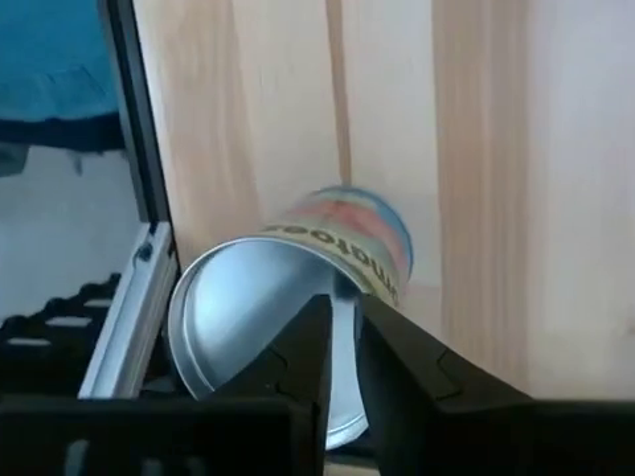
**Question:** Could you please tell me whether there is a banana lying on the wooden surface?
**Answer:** No, there is no banana on the wooden surface.

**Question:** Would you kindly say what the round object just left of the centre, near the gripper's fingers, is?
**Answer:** It is an open, empty tin can with a printed label.

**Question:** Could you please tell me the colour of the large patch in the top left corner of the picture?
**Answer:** Blue

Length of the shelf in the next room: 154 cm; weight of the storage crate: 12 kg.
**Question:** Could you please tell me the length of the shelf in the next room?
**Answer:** 154 cm

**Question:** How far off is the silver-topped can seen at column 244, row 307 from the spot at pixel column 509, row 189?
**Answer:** 4.7 inches.

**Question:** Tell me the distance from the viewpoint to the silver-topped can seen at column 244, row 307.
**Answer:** 5.4 inches.

